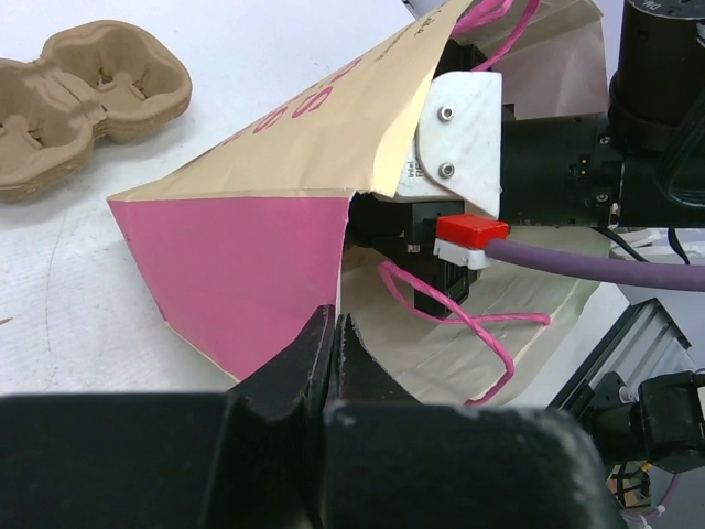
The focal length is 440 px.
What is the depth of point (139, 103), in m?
0.419
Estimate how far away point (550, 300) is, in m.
0.237
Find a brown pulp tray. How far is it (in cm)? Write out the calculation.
Pixel: (104, 77)
Edge pixels: (49, 38), (95, 139)
Size in pixels = √((95 - 49)² + (139 - 38)²) = 111 px
Physical size ≈ 9.5 cm
Distance = focal length · physical size / size in pixels = 440 · 9.5 / 111 = 37.7 cm
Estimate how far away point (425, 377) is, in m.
0.228
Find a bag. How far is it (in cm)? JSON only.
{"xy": [236, 237], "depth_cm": 16.5}
